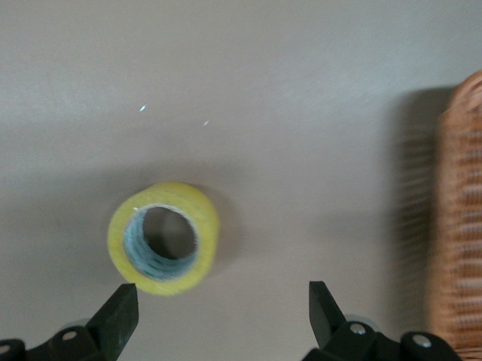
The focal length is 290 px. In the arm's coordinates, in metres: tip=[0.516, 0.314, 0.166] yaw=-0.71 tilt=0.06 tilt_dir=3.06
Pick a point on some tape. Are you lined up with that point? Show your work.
Tape: at (158, 274)
Going straight down, the gripper lands at: (239, 213)
Offset right in the picture: about -0.083 m
Offset up in the picture: about -0.057 m
Picture right, in the arm's axes = (cos(yaw), sin(yaw)) = (cos(-0.71), sin(-0.71)) = (0.758, -0.652)
Picture up, in the arm's axes = (-sin(yaw), cos(yaw)) = (0.652, 0.758)
Move = offset right * picture right + offset up * picture up = -0.083 * (0.758, -0.652) + (-0.057) * (0.652, 0.758) = (-0.100, 0.011) m
New position = tip + move = (0.516, 0.314) + (-0.100, 0.011) = (0.416, 0.325) m
Distance to move = sqrt((-0.100)^2 + 0.011^2) = 0.101 m
Lined up (within 0.02 m)? 0.101 >= 0.02, so no
